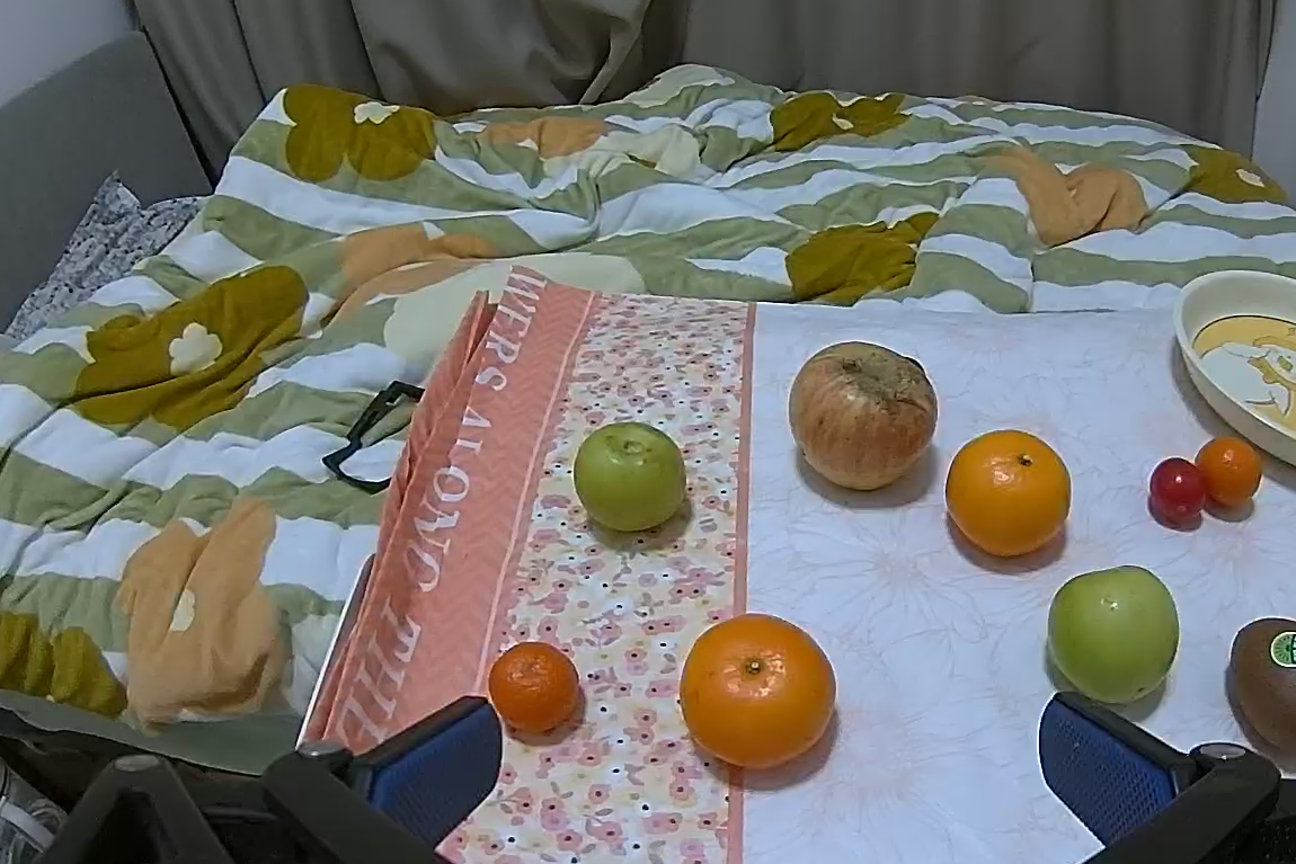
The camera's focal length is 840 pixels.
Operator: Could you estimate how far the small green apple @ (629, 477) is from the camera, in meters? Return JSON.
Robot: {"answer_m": 0.376}
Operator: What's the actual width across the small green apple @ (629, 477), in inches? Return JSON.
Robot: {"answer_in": 2.0}
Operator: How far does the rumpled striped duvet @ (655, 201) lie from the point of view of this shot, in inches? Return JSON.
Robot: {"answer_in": 39.4}
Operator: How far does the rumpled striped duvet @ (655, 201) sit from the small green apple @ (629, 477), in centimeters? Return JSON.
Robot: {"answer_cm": 73.3}
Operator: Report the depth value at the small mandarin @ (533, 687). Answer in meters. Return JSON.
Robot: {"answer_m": 0.313}
